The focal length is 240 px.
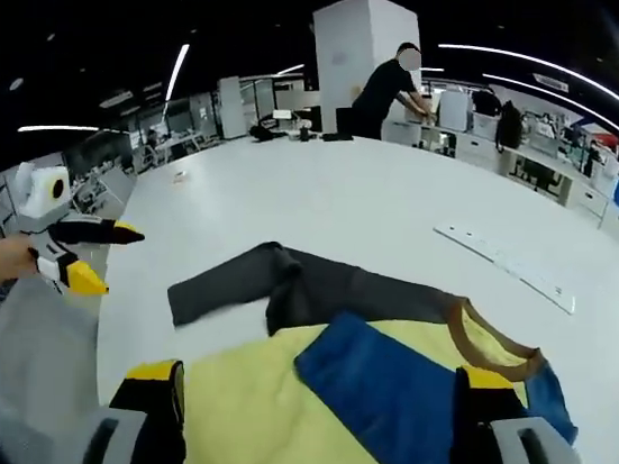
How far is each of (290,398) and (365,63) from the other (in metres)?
2.932

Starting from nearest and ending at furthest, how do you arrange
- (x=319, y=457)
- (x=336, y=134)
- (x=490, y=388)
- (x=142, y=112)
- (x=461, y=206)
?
(x=490, y=388) < (x=319, y=457) < (x=461, y=206) < (x=336, y=134) < (x=142, y=112)

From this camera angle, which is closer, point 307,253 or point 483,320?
point 483,320

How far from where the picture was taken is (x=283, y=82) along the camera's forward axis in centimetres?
532.0

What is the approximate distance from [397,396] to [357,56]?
3012 mm

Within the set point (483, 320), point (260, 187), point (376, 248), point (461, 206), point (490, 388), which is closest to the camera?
point (490, 388)

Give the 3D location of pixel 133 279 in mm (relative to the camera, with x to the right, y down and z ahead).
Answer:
(-319, 75, 337)

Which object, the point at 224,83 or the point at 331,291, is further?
the point at 224,83

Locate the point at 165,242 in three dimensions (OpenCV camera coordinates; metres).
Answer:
(-0.301, 0.014, 0.434)

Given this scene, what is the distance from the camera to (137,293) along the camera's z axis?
0.996 ft

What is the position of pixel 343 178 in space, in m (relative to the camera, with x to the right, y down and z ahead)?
(0.091, -0.148, 0.633)

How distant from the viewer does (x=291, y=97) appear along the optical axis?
5510mm

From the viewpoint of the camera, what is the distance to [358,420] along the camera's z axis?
0.144 m

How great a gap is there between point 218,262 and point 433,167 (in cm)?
70.8

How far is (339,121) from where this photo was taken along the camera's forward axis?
2568 mm

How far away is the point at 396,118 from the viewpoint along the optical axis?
236.4 centimetres

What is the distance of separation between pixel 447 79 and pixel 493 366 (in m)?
7.119

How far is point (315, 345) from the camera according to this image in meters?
0.210

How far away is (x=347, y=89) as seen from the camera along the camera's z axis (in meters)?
2.488

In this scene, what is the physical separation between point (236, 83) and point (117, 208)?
559.5 cm

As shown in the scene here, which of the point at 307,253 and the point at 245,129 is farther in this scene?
the point at 245,129

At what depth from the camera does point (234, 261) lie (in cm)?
35.1

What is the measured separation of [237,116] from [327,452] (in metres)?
6.190
